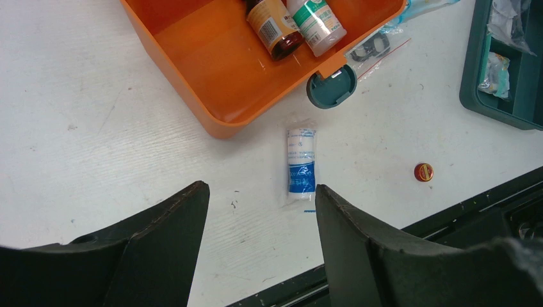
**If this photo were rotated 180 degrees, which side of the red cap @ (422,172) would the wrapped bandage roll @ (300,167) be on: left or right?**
right

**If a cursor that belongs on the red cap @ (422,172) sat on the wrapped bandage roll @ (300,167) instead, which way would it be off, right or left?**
left

